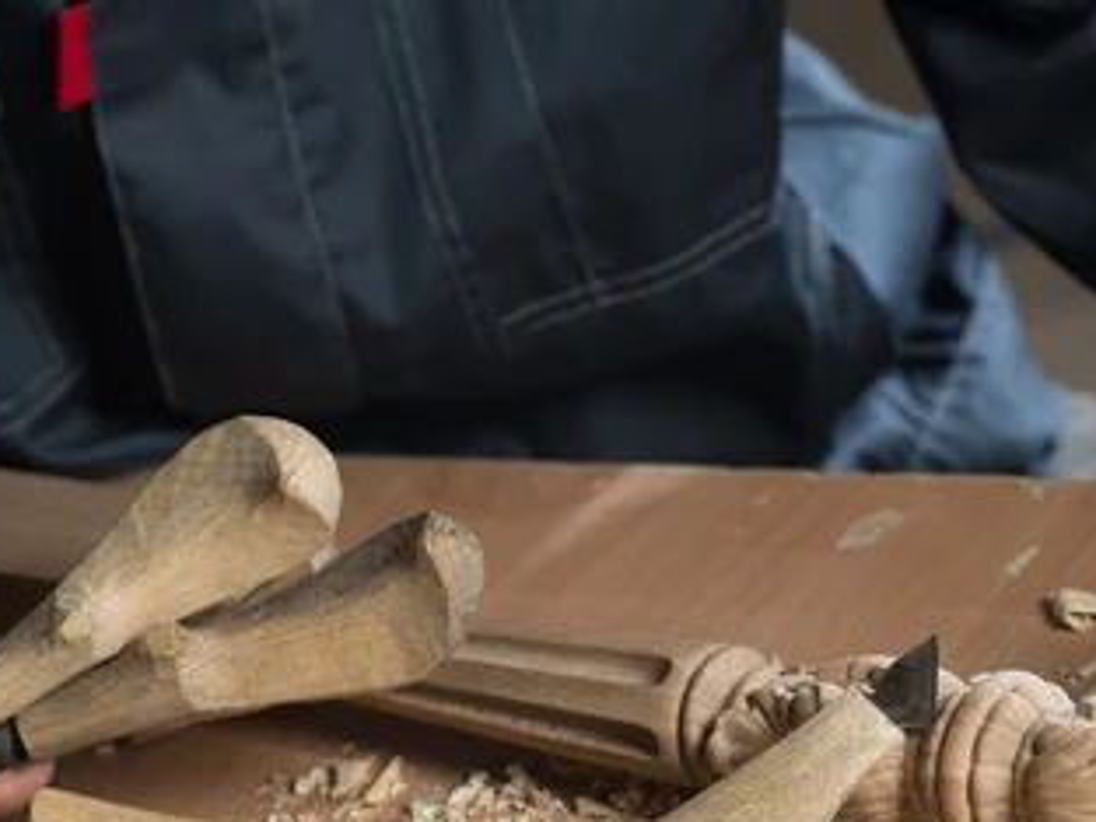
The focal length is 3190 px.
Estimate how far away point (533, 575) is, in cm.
84.9
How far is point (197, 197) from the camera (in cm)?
87.2
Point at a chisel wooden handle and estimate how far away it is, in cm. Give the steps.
Position in the image: (281, 645)
Endpoints: (22, 739), (481, 571)
Span in pixels = √((481 − 22)² + (739 − 571)²) = 489 px
Actual span ≈ 11.0 cm
Depth = focal length × actual span / span in pixels = 3190 × 11.0 / 489 = 71.8 cm
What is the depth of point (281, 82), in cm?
87.4
